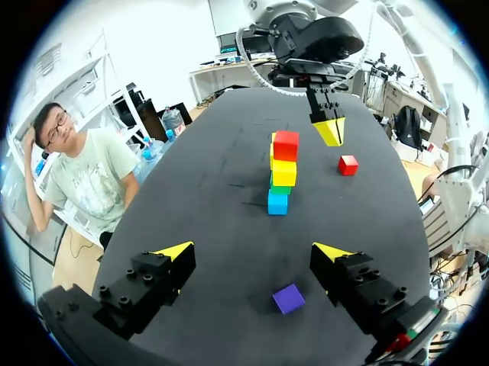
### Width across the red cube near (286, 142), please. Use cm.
About 3.0 cm

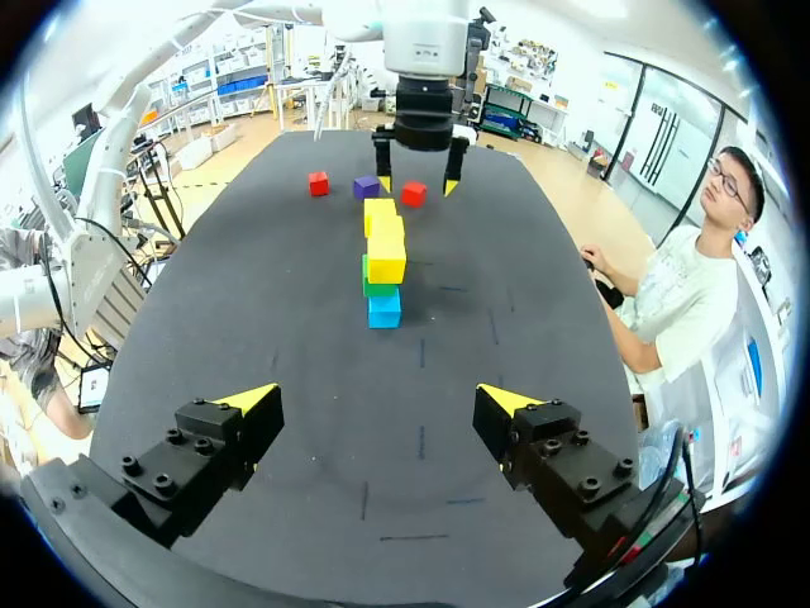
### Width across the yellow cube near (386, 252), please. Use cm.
About 3.1 cm

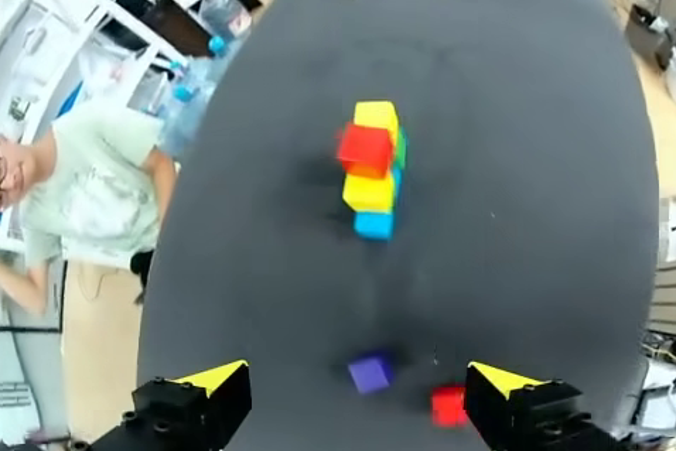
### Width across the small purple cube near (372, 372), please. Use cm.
About 3.6 cm

